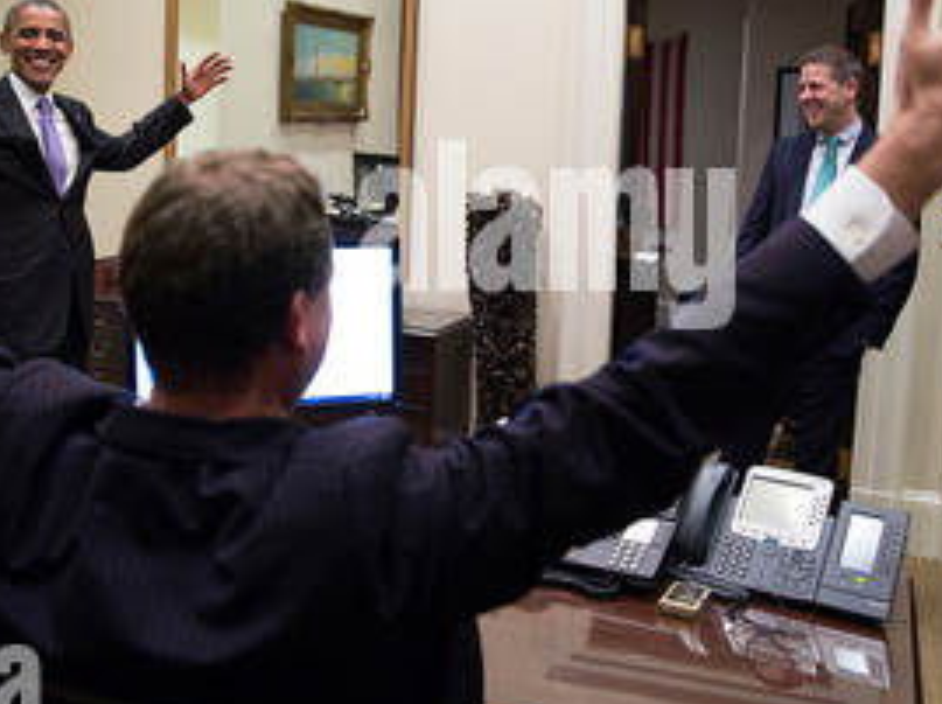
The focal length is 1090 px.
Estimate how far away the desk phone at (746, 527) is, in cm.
178.9
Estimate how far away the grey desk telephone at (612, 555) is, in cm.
171.7
